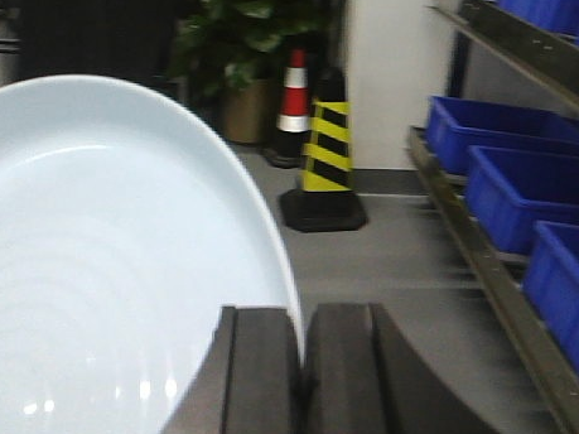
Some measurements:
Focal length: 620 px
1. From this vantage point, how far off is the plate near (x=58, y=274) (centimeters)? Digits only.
20.2
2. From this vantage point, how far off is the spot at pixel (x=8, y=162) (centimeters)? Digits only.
21.9
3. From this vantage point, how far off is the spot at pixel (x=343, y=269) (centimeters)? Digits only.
204.3
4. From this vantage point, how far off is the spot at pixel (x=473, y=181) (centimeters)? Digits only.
174.9
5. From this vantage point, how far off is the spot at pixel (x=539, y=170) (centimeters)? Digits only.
176.9
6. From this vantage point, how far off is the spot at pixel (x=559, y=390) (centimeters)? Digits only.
120.7
